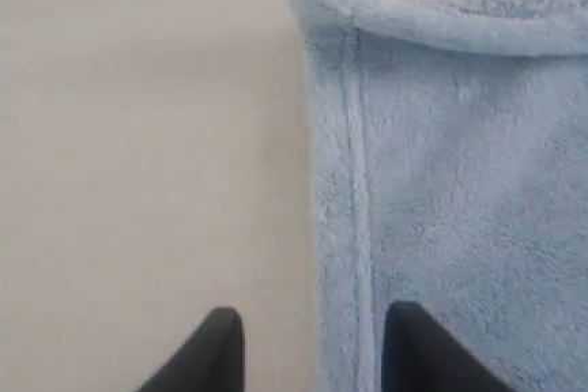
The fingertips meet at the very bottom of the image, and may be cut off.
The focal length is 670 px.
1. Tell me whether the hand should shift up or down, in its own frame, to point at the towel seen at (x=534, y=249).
Down
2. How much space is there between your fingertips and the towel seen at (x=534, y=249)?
Roughly 5.7 inches
